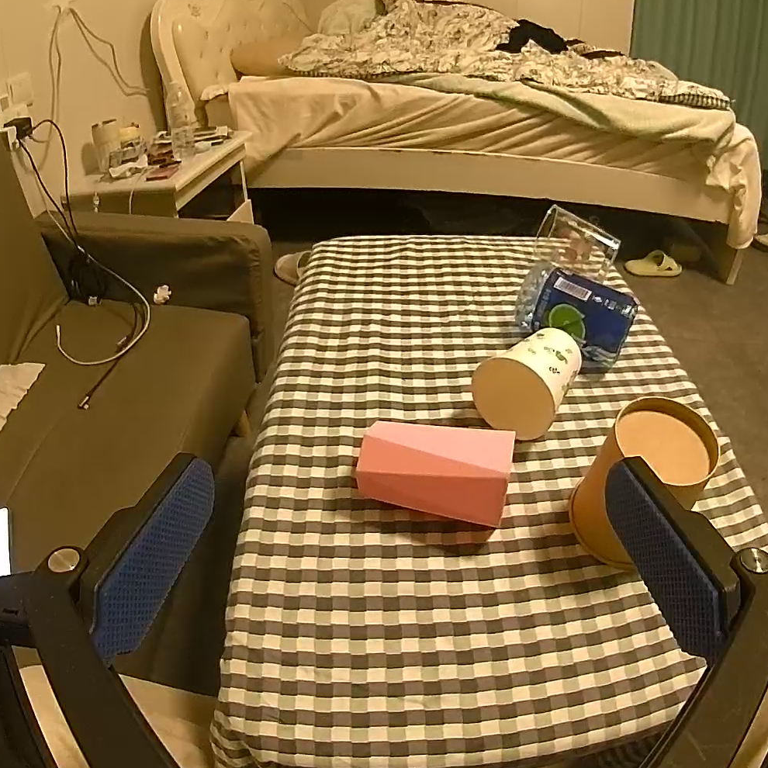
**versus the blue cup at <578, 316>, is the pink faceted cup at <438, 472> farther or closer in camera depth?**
Closer

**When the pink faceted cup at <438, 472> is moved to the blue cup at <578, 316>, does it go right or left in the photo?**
Right

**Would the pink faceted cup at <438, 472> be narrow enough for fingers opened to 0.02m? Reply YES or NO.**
NO

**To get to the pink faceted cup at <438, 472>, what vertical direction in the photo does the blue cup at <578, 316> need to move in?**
Down

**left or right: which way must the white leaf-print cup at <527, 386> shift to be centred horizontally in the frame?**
Left

